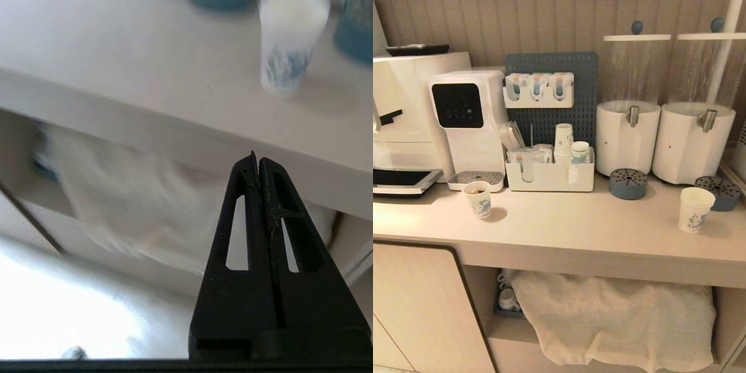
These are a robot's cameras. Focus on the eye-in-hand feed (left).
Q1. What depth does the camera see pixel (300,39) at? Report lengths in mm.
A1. 345 mm.

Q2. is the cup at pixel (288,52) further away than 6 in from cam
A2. Yes.

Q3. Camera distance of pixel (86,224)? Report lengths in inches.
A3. 34.7 in.

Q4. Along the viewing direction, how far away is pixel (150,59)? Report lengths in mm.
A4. 467 mm.

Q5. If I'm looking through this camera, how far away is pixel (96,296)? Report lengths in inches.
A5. 46.9 in.

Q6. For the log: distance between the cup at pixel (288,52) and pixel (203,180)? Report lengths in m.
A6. 0.378 m.

